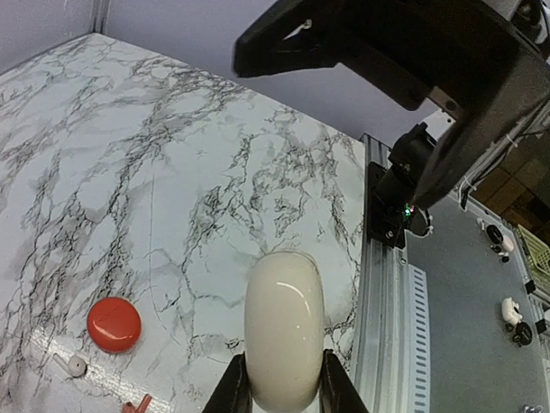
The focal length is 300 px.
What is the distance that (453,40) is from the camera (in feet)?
0.339

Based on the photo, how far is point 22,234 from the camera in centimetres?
24.5

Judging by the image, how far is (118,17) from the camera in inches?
23.41

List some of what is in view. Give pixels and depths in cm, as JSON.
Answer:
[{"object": "charging case", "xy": [283, 331], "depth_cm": 7.6}]

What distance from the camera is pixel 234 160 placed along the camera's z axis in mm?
438

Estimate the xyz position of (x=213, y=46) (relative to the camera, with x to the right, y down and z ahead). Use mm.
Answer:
(-140, -359, 612)

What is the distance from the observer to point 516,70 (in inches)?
3.15

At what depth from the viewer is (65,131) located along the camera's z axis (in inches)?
13.90

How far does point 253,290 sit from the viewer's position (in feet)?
0.269

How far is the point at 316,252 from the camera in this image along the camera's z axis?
380 mm

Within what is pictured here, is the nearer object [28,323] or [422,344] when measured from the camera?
[28,323]

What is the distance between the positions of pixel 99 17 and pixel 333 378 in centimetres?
86.4

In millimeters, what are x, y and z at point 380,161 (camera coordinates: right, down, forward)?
(221, -94, 608)

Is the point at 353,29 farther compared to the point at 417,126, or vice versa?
the point at 417,126

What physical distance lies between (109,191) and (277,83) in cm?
44.7

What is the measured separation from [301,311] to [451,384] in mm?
391

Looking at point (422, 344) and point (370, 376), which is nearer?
point (370, 376)

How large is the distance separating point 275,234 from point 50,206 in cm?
27.3
